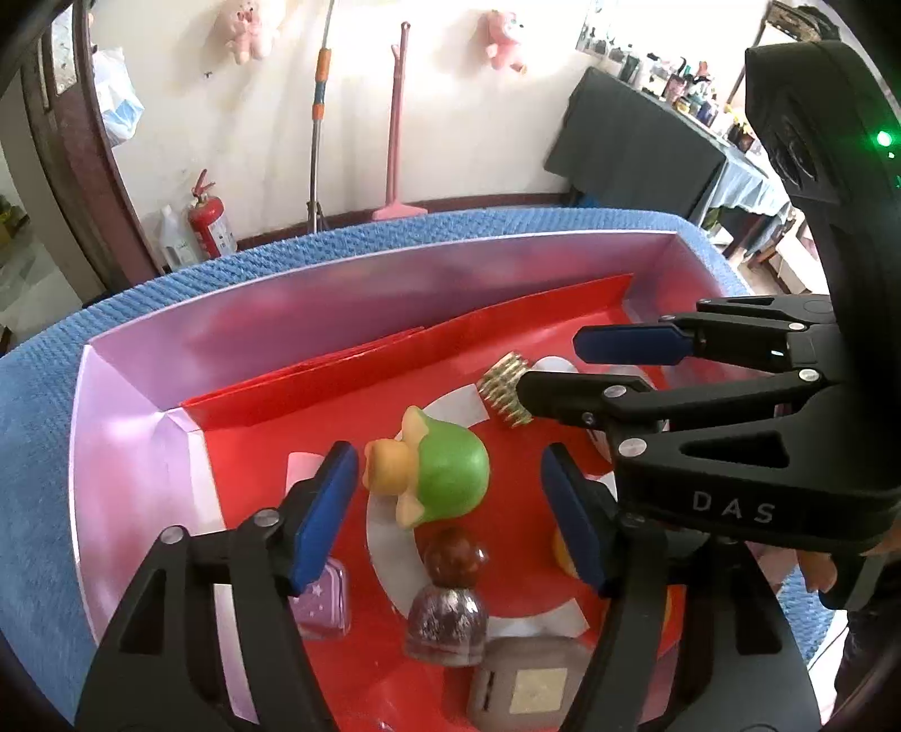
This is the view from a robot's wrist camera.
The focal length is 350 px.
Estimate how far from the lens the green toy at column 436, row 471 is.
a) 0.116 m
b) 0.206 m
a) 0.116 m
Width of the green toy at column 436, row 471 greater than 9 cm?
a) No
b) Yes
a) No
